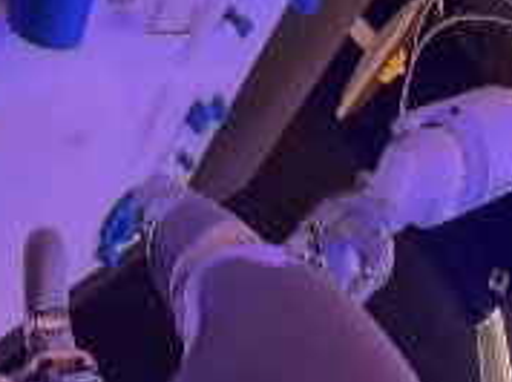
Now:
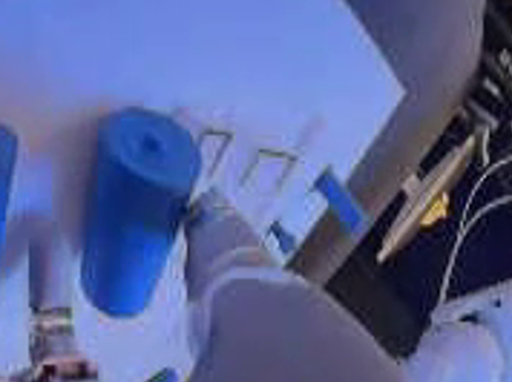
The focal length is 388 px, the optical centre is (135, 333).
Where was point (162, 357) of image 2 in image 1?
[132, 165]
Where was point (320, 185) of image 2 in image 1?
out of view
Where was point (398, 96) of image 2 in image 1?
out of view
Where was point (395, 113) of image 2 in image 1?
out of view
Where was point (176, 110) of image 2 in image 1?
out of view
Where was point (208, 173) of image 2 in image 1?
out of view
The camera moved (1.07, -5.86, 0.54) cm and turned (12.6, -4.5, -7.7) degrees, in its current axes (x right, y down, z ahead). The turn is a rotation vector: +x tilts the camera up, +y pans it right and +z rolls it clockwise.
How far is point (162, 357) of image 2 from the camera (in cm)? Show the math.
In image 1: (132, 165)
Lens distortion: too large to triangulate
Depth by eye ≈ 33.7 cm
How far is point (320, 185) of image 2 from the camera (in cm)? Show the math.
In image 1: out of view, so can't triangulate
Depth by eye ≈ 25.7 cm
